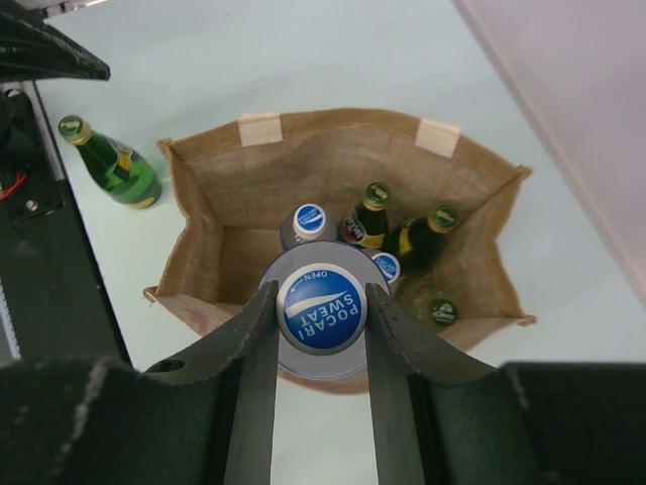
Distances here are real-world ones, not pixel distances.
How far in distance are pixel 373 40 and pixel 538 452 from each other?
73.2 centimetres

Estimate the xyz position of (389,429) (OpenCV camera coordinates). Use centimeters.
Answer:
(1.5, 4.5, 9.5)

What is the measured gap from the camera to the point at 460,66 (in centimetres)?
66.5

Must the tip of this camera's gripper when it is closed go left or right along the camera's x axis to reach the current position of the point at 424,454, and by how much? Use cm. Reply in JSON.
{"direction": "right", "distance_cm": 1.7}

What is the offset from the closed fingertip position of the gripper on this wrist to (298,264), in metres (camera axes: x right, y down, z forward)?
(-0.010, -0.009, 0.007)

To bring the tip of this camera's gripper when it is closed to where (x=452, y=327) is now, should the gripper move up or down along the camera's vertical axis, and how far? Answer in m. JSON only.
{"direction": "down", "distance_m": 0.066}

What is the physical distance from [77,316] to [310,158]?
39.5 centimetres

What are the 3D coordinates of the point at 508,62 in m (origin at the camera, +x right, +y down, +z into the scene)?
(0.306, -0.309, 0.662)

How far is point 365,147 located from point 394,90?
0.974 ft

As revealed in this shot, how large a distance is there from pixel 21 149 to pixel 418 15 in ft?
2.168

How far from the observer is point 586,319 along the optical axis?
575mm

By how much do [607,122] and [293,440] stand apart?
613mm

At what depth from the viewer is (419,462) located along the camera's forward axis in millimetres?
67

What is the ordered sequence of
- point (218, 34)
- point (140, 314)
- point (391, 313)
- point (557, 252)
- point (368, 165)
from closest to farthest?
point (391, 313)
point (368, 165)
point (140, 314)
point (557, 252)
point (218, 34)

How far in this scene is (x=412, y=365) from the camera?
0.074 m

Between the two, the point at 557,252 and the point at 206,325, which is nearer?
the point at 206,325

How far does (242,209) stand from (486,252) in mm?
314

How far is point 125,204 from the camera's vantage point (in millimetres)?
544

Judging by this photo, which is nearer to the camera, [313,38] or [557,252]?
[557,252]

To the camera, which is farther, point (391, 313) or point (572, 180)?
point (572, 180)

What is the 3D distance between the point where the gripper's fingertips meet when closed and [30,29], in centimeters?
24.7

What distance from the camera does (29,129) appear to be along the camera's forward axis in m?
0.591

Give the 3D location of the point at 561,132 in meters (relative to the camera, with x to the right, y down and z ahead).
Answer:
(0.374, -0.179, 0.624)

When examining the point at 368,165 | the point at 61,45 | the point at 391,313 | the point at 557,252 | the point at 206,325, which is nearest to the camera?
the point at 391,313

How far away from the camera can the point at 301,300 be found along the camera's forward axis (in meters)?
0.122

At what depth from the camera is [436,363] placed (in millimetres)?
75

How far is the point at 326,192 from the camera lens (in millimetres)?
501
